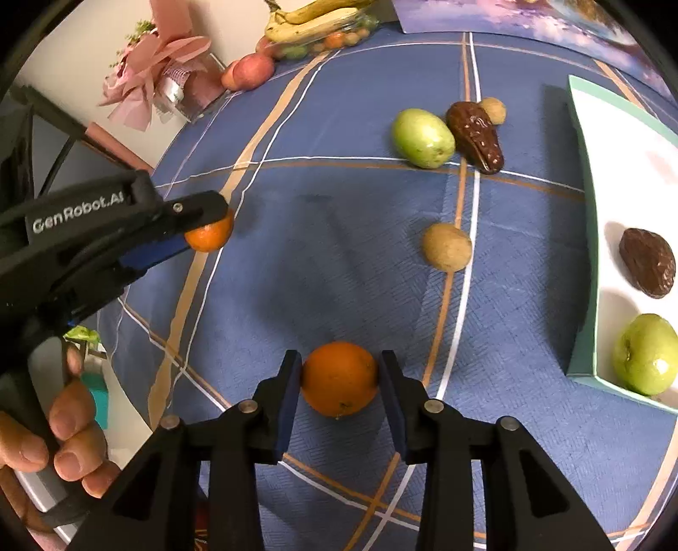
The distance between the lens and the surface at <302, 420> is 138 millimetres.
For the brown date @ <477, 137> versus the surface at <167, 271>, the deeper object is the surface at <167, 271>.
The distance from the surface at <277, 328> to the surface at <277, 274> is 38 millimetres.
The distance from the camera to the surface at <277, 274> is 178 millimetres.
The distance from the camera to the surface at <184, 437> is 60 millimetres.
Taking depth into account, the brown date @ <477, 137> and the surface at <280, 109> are 245 millimetres apart.
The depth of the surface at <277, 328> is 166 millimetres.
